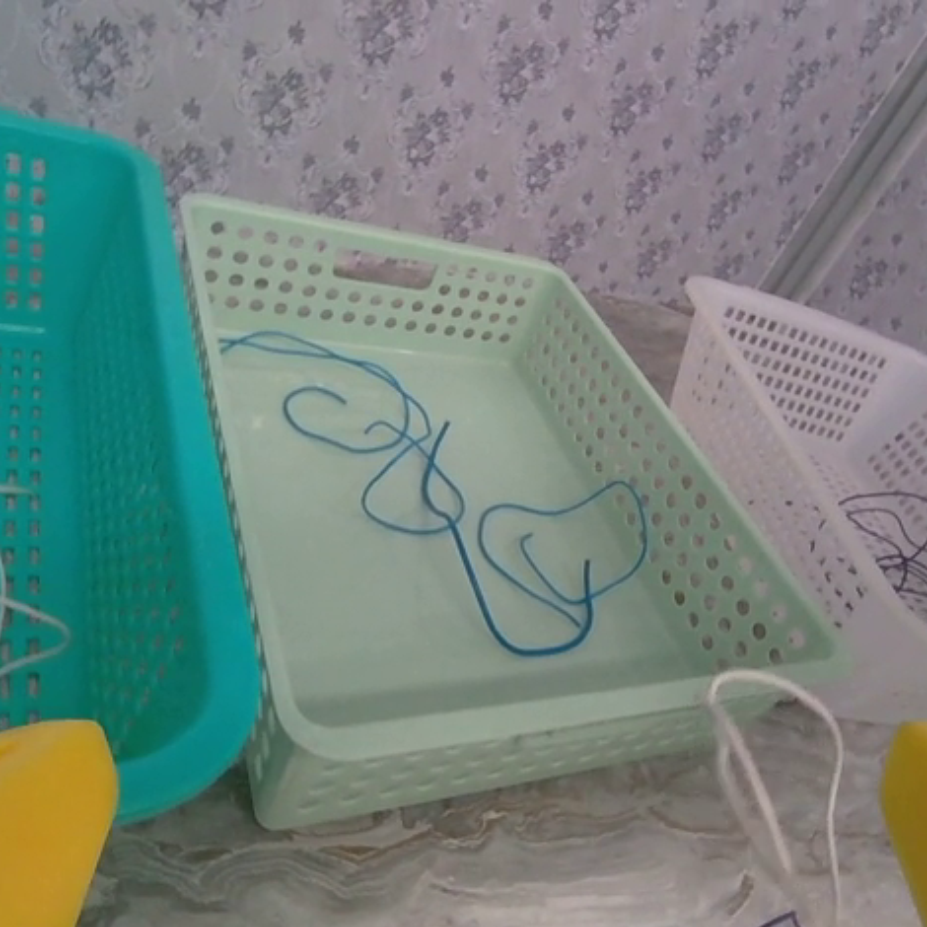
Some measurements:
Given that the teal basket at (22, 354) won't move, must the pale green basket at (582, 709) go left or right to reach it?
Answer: left
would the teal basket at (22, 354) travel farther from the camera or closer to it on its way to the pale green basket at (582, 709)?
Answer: closer
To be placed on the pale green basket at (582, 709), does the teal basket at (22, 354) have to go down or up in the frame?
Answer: down
